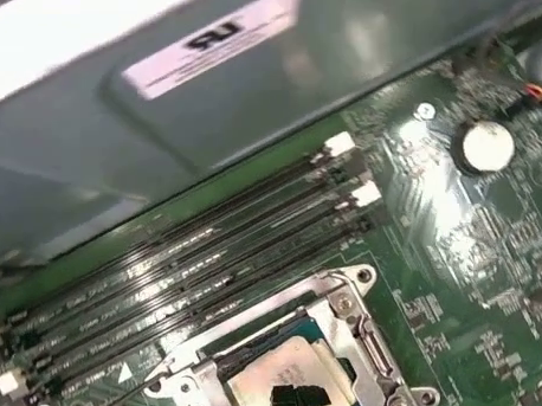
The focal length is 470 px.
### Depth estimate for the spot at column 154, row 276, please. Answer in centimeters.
18.4 cm

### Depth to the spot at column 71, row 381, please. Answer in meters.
0.182 m

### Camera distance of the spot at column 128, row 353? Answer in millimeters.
184 mm

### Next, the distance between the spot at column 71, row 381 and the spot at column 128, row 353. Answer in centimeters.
2.5 cm

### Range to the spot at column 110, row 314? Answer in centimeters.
18.4 cm

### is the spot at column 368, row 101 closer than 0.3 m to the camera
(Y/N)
Y

